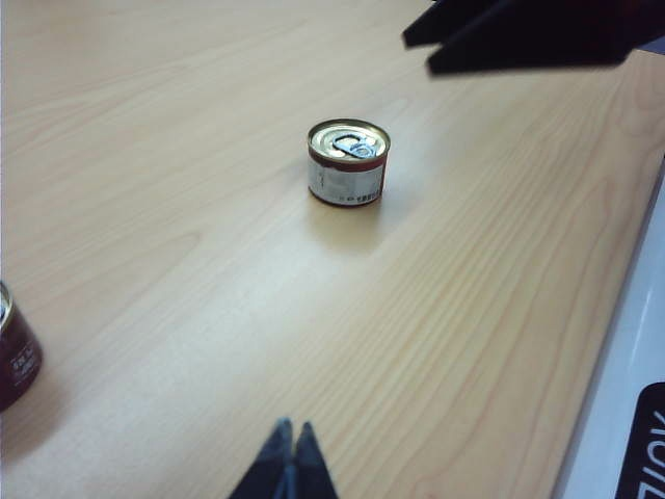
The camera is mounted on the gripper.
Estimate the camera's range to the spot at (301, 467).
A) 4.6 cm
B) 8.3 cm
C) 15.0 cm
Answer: B
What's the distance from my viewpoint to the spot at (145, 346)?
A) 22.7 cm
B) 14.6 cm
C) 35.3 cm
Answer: A
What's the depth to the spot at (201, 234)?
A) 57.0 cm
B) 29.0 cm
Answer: B
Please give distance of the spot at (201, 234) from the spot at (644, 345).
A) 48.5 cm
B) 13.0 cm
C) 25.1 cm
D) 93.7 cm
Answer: C
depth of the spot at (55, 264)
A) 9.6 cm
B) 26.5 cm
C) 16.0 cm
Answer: B
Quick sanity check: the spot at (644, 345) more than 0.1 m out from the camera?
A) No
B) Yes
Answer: B
